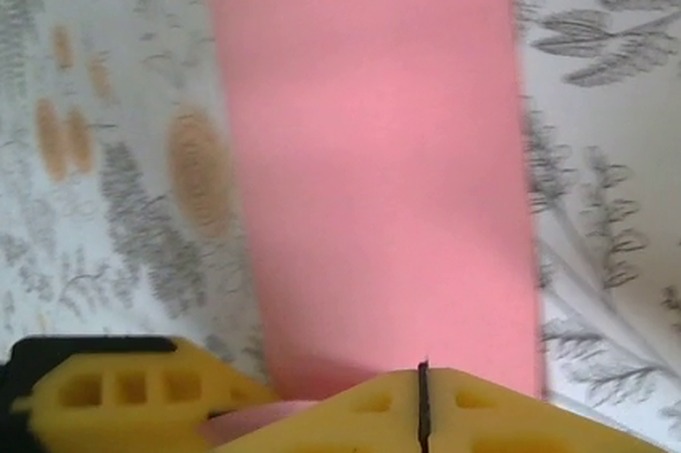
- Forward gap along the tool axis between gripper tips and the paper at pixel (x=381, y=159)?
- Approx. 5.2 centimetres.
